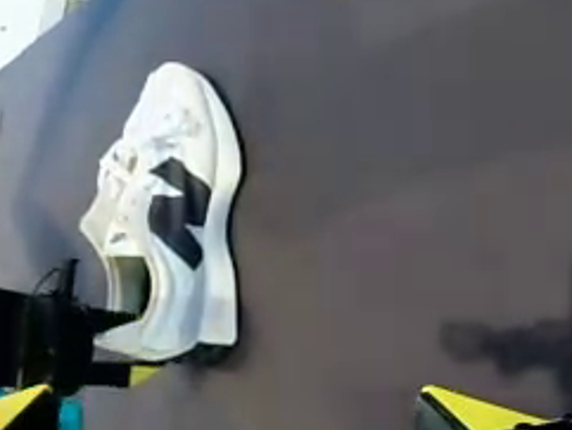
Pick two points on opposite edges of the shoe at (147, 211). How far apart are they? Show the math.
True size ≈ 13.1 cm
Edges: (87, 210), (231, 214)
Size in pixels = √((231 - 87)² + (214 - 210)²) = 144 px
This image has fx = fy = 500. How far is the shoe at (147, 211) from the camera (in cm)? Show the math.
Depth = focal length · true size / size in pixels = 500 · 13.1 / 144 = 45.5 cm
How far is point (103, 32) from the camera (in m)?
0.73
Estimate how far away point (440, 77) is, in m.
0.34
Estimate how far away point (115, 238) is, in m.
0.41
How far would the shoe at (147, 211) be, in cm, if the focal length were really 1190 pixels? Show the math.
Depth = focal length · true size / size in pixels = 1190 · 13.1 / 144 = 108.3 cm
